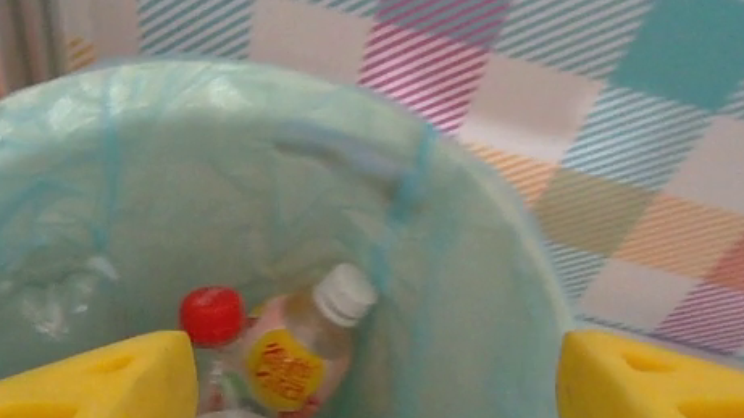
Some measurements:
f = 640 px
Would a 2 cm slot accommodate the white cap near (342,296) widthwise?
no
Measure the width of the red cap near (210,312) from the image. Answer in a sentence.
The red cap near (210,312) is roughly 3.0 cm across.
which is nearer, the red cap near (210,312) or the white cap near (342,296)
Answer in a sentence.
Out of the red cap near (210,312) and the white cap near (342,296), closest to the camera is the red cap.
